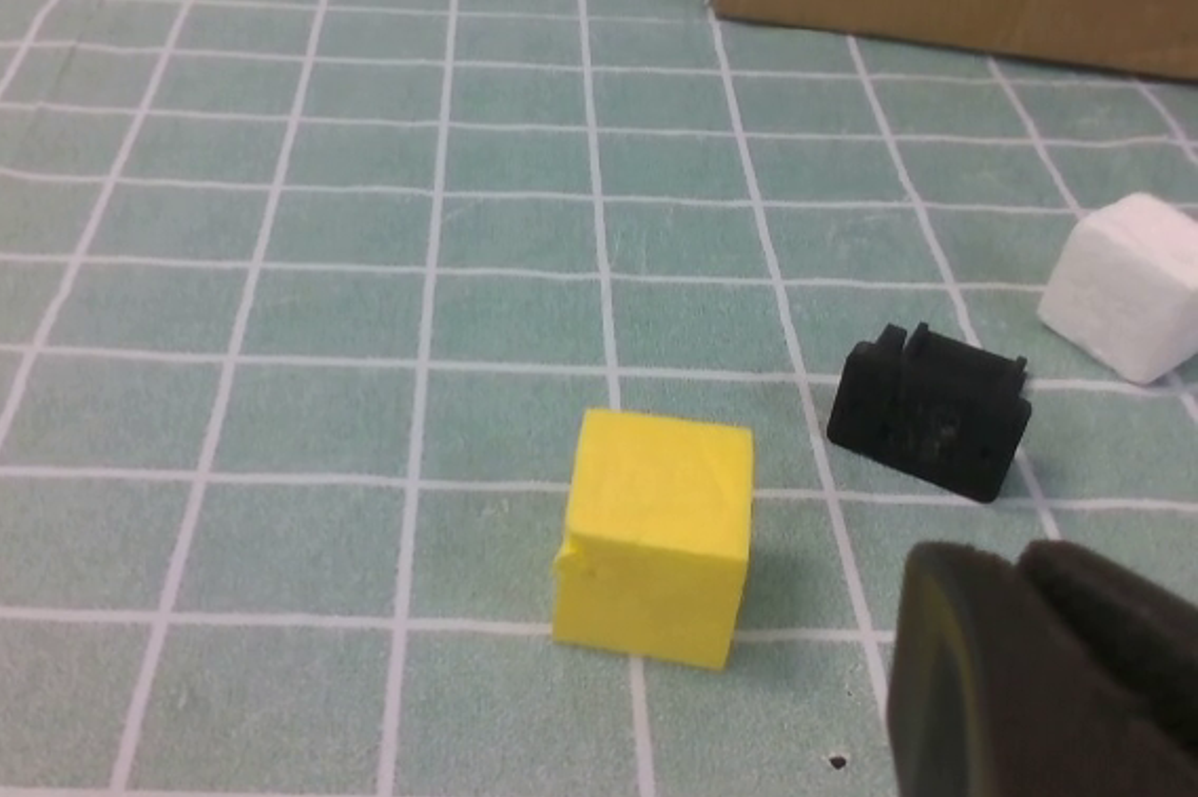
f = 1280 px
[INFO] the black bracket @ (929, 416) width, estimated: 4.1 cm.
[INFO] the yellow block @ (654, 532)_width: 3.5 cm.
[INFO] farther target (the white block @ (1125, 285), the yellow block @ (654, 532)): The white block.
